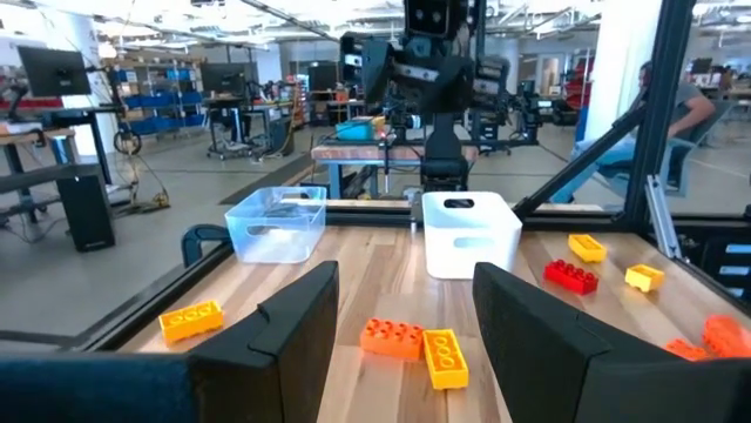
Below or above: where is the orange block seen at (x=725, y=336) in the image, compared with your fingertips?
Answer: The orange block seen at (x=725, y=336) appears below the fingertips in the image.
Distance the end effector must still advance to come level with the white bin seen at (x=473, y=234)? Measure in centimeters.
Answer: The white bin seen at (x=473, y=234) is 39.5 centimetres ahead.
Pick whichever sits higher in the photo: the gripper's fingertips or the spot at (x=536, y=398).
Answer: In the photo, the gripper's fingertips appear higher than the spot at (x=536, y=398).
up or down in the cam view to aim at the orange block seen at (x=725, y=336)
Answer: Should be down.
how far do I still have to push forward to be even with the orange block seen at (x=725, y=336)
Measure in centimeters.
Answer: 22.2 centimetres forward.
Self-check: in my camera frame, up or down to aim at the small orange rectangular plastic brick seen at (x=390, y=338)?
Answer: The gripper should go down.
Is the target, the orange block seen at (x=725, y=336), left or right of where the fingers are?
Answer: Right!
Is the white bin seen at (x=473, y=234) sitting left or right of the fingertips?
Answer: Going by the photo, right.
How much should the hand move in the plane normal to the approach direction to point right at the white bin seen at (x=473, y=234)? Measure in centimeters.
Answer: The alignment correction needed for the white bin seen at (x=473, y=234) in the gripper's frame is 12.1 centimetres right and 15.1 centimetres down.
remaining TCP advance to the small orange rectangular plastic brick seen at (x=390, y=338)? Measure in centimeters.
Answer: 23.8 centimetres in the pointing direction.
